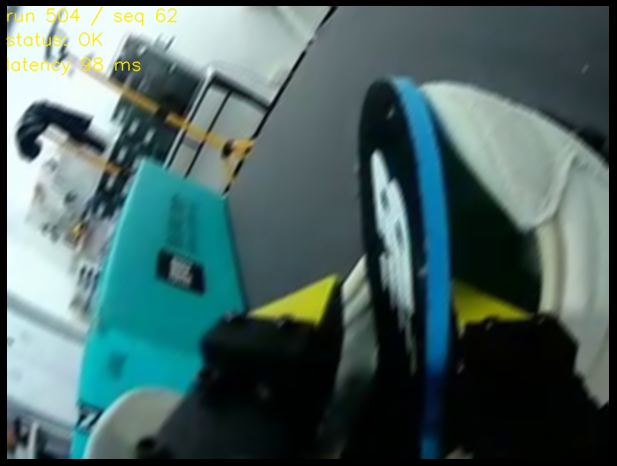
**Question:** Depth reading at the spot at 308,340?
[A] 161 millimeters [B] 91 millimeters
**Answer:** B

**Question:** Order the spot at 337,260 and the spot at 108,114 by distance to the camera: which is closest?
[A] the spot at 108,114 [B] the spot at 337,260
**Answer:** B

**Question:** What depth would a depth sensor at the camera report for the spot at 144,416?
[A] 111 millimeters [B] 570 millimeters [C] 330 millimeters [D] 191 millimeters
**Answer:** A

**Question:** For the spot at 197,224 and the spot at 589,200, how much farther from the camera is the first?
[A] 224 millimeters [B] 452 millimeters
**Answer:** B

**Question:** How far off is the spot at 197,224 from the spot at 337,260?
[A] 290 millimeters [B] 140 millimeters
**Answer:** A

